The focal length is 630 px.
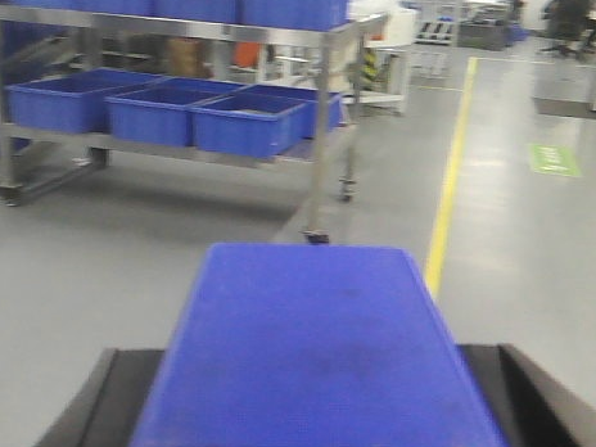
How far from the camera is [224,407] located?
0.078m

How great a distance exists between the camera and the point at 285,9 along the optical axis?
216.4cm

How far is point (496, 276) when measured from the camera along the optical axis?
245.1 cm

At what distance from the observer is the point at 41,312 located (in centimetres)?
199.4

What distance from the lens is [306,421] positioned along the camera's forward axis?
7.6 centimetres

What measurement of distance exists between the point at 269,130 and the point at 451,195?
1.305 meters

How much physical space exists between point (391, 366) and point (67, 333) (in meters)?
1.983

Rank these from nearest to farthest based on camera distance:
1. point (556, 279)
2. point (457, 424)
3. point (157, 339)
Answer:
point (457, 424) → point (157, 339) → point (556, 279)

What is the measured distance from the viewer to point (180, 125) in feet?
7.517

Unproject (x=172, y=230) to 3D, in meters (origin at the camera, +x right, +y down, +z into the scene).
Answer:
(-0.514, 0.028, 2.607)

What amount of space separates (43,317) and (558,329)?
166.7 cm

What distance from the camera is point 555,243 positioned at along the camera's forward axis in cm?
272.7

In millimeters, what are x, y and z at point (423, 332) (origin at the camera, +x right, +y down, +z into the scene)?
(18, 16, 93)

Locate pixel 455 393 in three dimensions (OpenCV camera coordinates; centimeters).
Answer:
(2.0, 2.1, 8.0)

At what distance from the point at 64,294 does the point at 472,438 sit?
2.183 metres

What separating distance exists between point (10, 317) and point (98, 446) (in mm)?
2072

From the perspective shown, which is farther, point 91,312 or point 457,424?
point 91,312

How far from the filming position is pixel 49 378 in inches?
68.63

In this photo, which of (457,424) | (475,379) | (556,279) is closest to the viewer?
(457,424)

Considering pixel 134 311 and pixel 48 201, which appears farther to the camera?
pixel 48 201

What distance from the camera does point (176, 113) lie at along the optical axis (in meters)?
2.310

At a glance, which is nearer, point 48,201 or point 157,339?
point 157,339

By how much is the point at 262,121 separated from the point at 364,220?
0.807 metres
